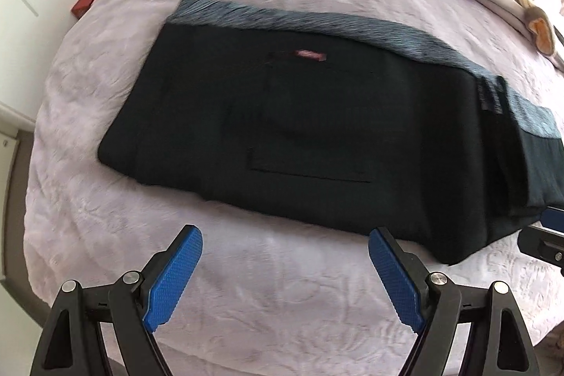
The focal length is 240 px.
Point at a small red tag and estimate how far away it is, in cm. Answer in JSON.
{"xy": [310, 55], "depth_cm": 19.5}
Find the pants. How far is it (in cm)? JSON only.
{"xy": [322, 130], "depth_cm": 17.8}
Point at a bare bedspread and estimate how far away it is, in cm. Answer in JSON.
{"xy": [283, 318], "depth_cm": 15.5}
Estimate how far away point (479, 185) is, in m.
0.166
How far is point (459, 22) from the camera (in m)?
0.258
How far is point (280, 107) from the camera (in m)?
0.181
